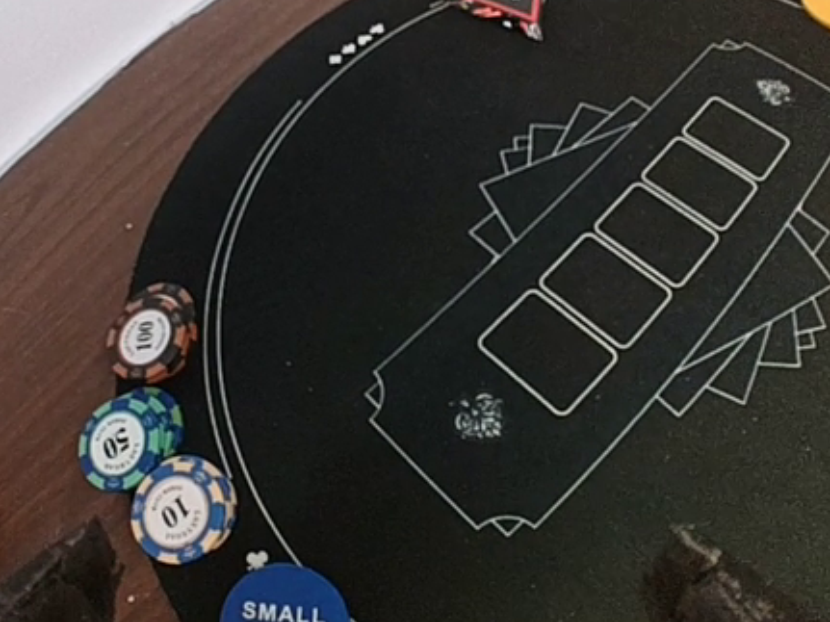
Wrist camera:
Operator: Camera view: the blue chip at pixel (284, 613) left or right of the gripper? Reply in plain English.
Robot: My answer: left.
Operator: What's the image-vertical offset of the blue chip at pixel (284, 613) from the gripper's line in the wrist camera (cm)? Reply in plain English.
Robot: Roughly 11.6 cm down.
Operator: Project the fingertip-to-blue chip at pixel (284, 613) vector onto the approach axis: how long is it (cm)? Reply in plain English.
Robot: 6.5 cm forward.
